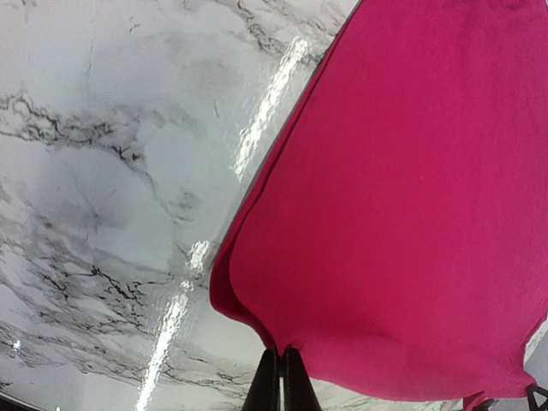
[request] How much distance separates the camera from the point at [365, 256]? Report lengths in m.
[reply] 0.168
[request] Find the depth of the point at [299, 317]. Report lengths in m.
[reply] 0.168
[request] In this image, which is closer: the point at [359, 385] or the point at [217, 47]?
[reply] point at [217, 47]
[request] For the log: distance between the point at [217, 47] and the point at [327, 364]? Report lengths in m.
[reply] 0.200
